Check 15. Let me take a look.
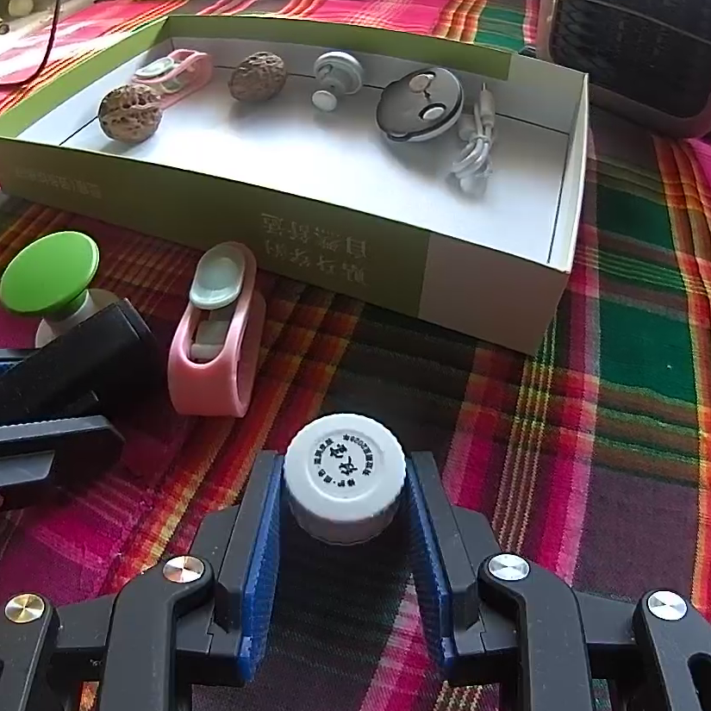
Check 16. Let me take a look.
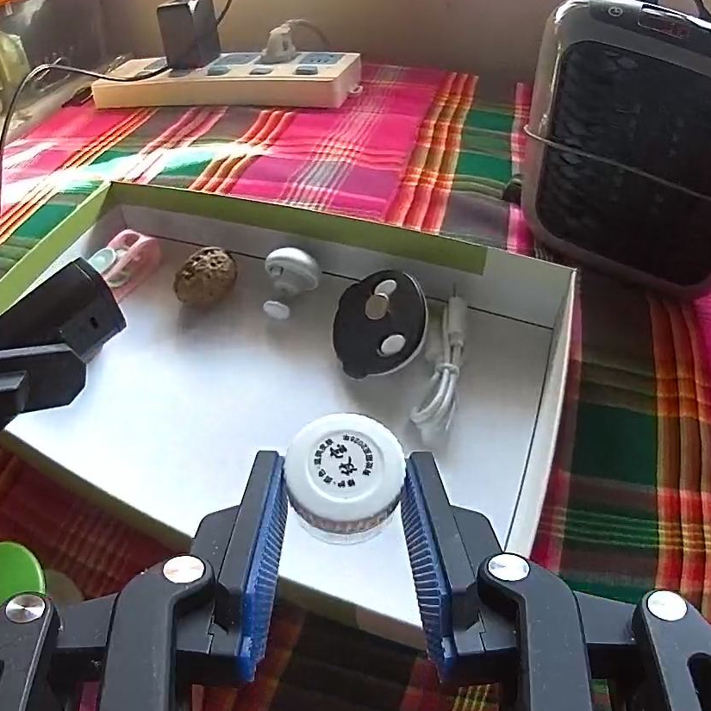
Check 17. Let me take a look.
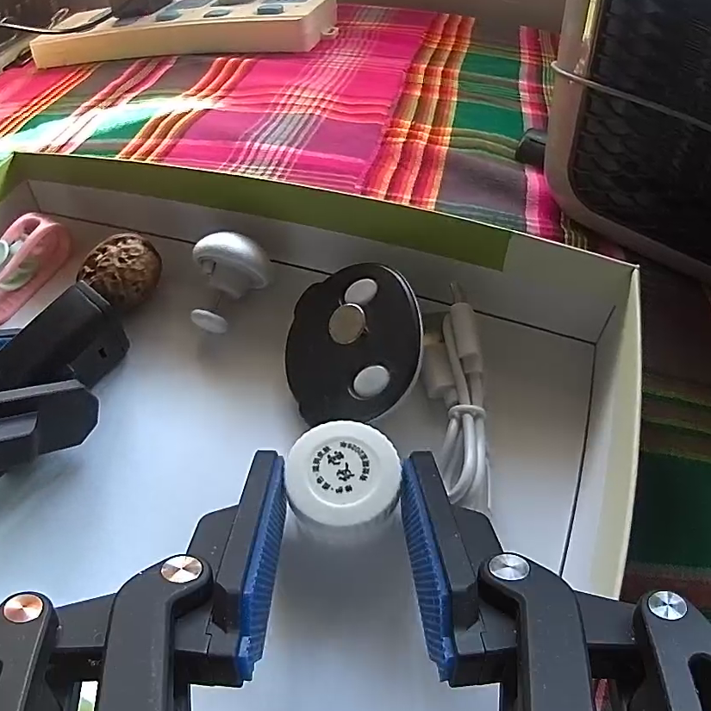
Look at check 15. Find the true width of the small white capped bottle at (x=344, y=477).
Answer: Approximately 2.6 centimetres.
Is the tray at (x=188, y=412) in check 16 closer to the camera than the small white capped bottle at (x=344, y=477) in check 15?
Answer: No.
